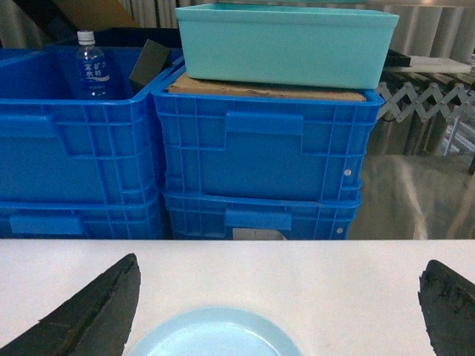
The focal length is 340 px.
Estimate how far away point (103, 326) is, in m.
0.08
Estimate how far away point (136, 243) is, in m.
0.51
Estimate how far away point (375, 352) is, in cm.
36.3
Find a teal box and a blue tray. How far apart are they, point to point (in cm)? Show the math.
Teal box: pixel (286, 44), depth ≈ 48.4 cm
Blue tray: pixel (214, 353), depth ≈ 35.4 cm
Gap across the image ≈ 39.2 cm
Depth gap = 48.4 - 35.4 = 13.0 cm
Distance = sqrt(gap across the image^2 + depth gap^2) = sqrt(39.2^2 + 13.0^2) = 41.3 cm
